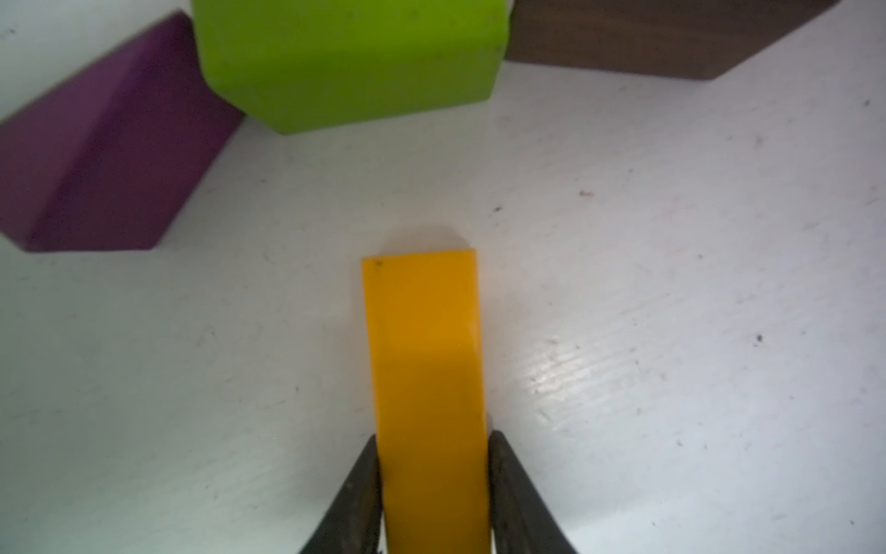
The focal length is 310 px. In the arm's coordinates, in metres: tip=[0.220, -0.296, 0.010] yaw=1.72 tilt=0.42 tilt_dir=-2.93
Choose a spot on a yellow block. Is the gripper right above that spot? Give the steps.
Yellow block: at (428, 365)
Where the gripper would land: (438, 448)
Offset right in the picture ≈ -0.002 m
Offset up in the picture ≈ 0.029 m
Picture right, in the arm's axes = (cos(yaw), sin(yaw)) = (cos(1.72), sin(1.72)) = (-0.149, 0.989)
Picture up, in the arm's axes = (-sin(yaw), cos(yaw)) = (-0.989, -0.149)
Move = offset right × picture right + offset up × picture up = -0.002 × (-0.149, 0.989) + 0.029 × (-0.989, -0.149) = (-0.028, -0.006) m
Goal = tip + move = (0.220, -0.296) + (-0.028, -0.006) = (0.192, -0.302) m
Distance to move = √((-0.028)² + (-0.006)²) = 0.029 m
Lined up (within 0.02 m)? 0.029 ≥ 0.02, so no
